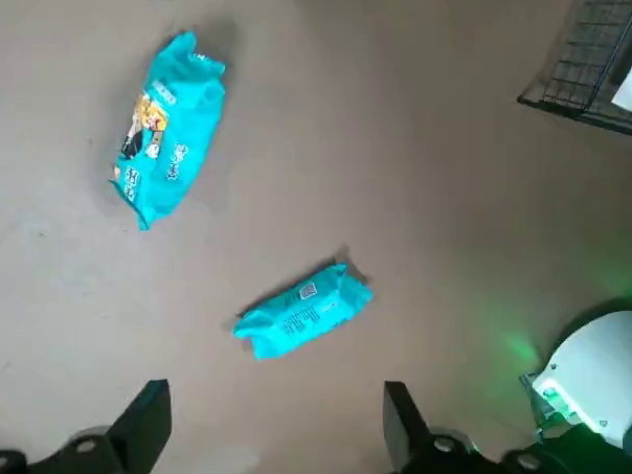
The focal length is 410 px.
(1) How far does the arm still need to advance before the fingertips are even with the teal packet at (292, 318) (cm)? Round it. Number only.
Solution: 21
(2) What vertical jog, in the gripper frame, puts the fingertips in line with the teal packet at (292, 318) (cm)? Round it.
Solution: down 3
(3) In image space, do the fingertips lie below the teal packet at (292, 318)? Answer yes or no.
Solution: yes
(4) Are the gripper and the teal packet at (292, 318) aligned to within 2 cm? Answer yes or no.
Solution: no
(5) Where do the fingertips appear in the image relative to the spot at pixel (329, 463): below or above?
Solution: above
